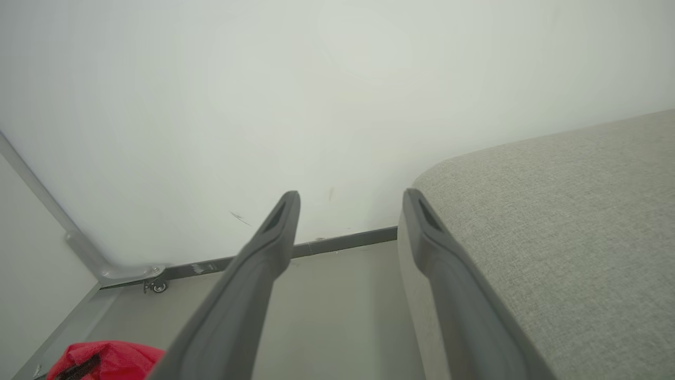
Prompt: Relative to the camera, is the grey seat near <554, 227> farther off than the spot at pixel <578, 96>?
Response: No.

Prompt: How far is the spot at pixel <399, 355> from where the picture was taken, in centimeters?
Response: 50.5

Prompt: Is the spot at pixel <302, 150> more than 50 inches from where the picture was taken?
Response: No.

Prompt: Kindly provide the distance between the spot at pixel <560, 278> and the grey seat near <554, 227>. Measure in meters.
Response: 0.051

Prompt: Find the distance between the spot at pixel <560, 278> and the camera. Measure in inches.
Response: 7.1

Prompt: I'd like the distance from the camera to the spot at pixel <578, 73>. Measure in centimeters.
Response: 53.4

